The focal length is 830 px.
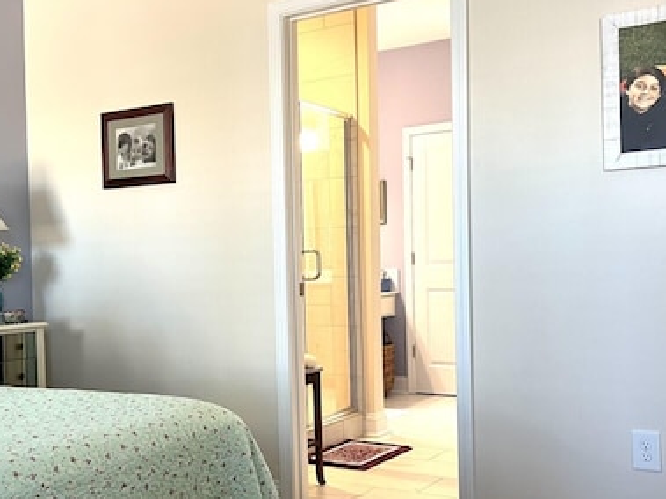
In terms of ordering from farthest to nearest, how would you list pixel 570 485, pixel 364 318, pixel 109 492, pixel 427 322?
pixel 427 322 → pixel 364 318 → pixel 570 485 → pixel 109 492

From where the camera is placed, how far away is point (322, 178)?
4776 mm

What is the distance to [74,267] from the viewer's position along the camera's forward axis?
13.1 feet

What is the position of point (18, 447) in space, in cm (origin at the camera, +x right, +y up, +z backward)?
(-66, -42, -167)

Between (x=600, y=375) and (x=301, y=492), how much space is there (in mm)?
1345

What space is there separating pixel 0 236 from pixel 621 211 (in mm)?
2832

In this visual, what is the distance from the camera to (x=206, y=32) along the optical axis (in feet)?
11.8

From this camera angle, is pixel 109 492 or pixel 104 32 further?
pixel 104 32

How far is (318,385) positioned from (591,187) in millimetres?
1636

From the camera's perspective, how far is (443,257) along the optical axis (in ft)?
22.0

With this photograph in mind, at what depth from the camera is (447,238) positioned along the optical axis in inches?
262

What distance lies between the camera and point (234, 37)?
3518mm

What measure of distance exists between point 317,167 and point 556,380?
7.41 feet

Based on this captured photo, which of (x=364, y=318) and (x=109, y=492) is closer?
(x=109, y=492)

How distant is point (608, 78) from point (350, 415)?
269 centimetres

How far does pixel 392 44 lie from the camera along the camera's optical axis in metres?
6.85

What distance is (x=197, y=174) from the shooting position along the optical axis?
3.62 meters

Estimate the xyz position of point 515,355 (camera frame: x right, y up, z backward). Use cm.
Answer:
(64, -37, -294)

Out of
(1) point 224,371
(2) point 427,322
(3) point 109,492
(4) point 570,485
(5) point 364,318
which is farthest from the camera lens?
(2) point 427,322

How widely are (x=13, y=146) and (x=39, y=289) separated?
2.39 feet

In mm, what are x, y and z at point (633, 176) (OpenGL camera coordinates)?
(957, 230, -2757)

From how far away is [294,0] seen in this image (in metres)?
3.35

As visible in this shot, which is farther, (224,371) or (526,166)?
(224,371)
